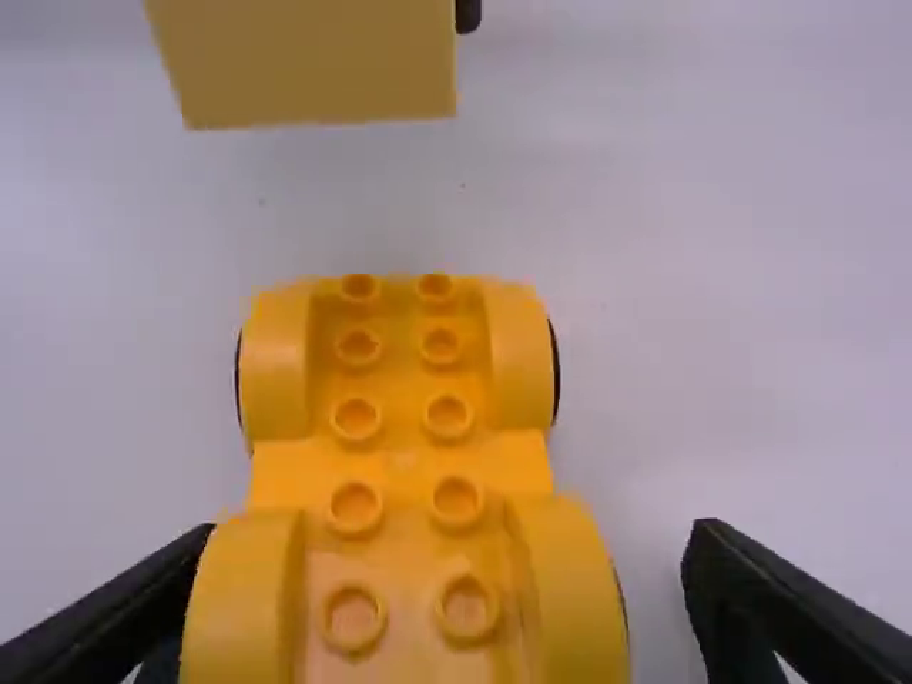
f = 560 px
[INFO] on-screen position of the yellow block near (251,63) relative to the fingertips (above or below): Above.
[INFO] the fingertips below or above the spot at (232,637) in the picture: Above.
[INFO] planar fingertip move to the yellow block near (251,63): 23 mm to the left, 74 mm up.
